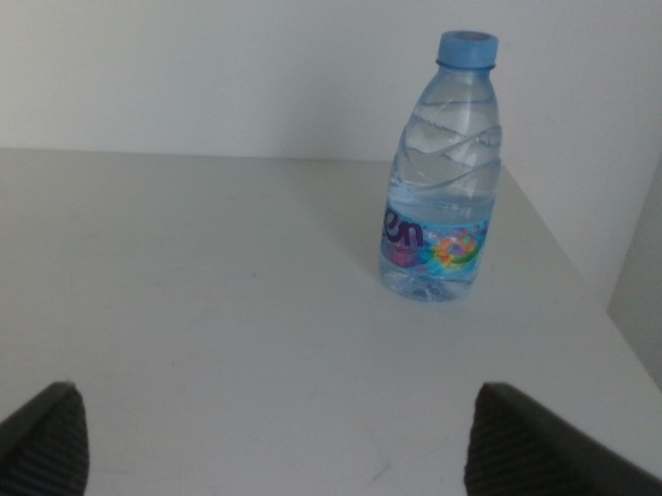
tool tip to the blue cap, in tool frame
Answer in a sentence. Go 0.112 m to the right, 0.055 m up and 0.264 m forward.
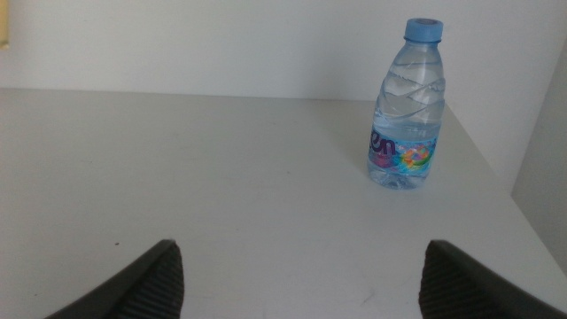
tool tip to the blue cap, in tool frame
Answer in a sentence. Go 0.113 m to the right, 0.056 m up and 0.263 m forward.
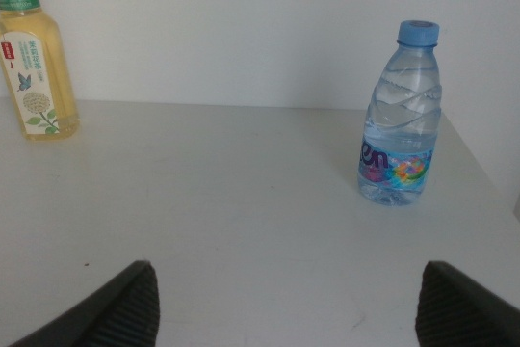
tool tip to the blue cap, in tool frame
Answer in a sentence. Go 0.111 m to the right, 0.055 m up and 0.263 m forward.
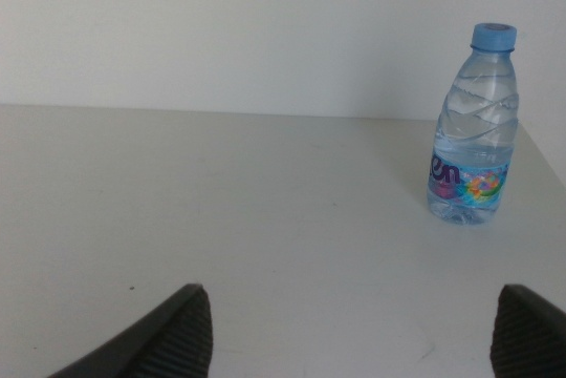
tool tip to the blue cap, in tool frame
Answer in a sentence. Go 0.110 m to the right, 0.055 m up and 0.260 m forward.
